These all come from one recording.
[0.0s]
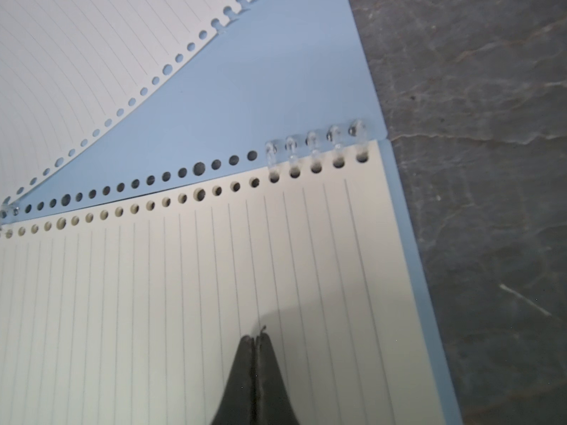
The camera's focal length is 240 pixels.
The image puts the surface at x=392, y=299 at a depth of 9 centimetres.
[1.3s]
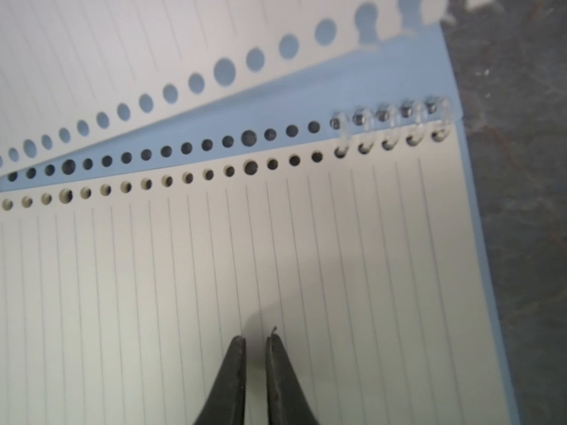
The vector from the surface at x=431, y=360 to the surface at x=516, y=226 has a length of 6 centimetres.
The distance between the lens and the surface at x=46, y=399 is 9 centimetres.
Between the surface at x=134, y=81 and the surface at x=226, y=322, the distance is 10 centimetres.
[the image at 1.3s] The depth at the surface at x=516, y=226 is 11 centimetres.
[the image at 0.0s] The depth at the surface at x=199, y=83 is 12 centimetres.
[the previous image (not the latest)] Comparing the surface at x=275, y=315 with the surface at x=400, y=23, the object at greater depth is the surface at x=400, y=23.
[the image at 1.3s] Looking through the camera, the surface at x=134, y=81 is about 9 centimetres away.
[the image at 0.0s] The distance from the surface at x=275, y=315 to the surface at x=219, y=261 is 3 centimetres.
